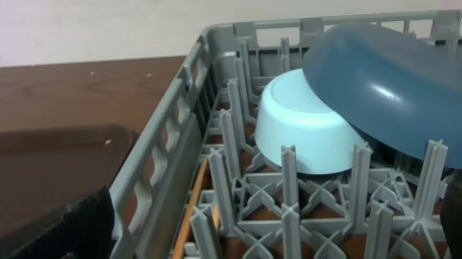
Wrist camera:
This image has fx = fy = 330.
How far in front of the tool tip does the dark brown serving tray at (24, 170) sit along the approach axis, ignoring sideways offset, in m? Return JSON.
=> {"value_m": 0.222}
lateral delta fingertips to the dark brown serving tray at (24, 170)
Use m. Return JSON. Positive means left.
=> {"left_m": 0.282}
